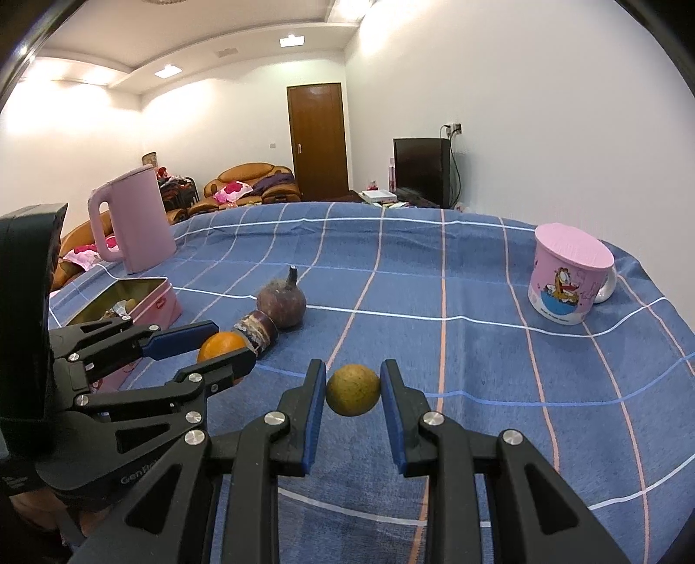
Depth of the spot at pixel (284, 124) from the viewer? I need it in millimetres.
about 3515 mm
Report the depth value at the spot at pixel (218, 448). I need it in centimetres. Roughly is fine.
about 6 cm
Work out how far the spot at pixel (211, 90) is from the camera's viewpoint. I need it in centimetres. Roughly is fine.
about 285 cm
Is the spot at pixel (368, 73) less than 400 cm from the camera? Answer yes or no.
yes
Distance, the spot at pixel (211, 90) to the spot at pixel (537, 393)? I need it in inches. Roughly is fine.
about 195 in
